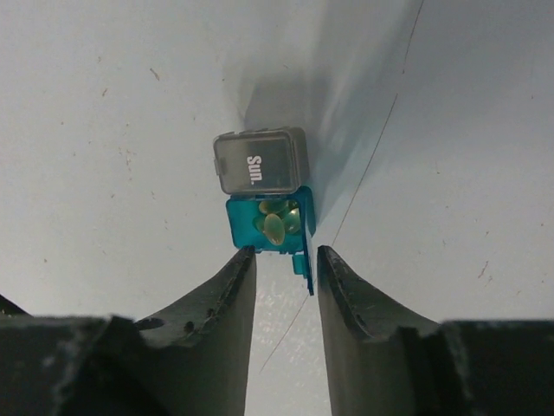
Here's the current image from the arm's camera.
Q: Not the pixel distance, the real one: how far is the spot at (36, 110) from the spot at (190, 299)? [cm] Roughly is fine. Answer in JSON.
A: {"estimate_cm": 21}
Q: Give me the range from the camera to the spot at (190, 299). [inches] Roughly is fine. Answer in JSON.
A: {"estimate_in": 4}
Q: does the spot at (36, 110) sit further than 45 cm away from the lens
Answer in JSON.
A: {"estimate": false}
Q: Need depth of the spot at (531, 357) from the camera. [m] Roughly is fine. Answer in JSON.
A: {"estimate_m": 0.03}
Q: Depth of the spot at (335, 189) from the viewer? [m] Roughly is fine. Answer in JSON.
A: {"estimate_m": 0.18}
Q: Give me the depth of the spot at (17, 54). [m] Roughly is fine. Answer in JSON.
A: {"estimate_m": 0.23}
